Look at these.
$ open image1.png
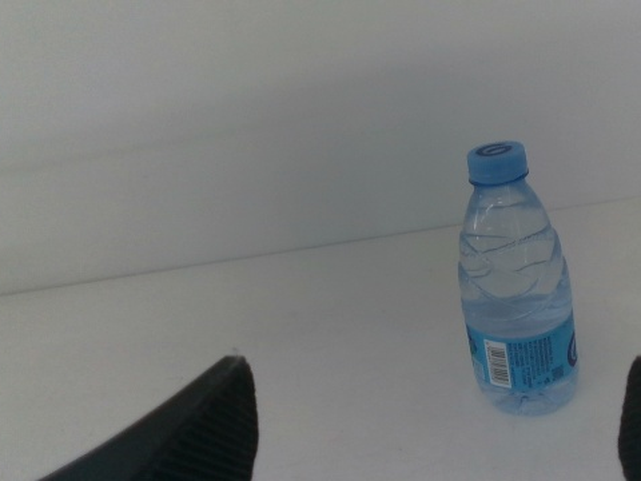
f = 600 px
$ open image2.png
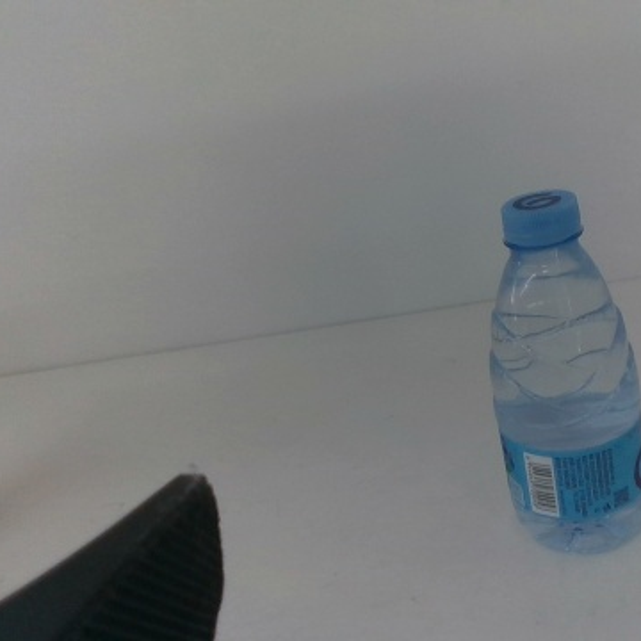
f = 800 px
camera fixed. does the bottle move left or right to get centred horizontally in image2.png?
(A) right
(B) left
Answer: B
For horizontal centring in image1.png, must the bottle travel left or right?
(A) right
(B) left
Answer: B
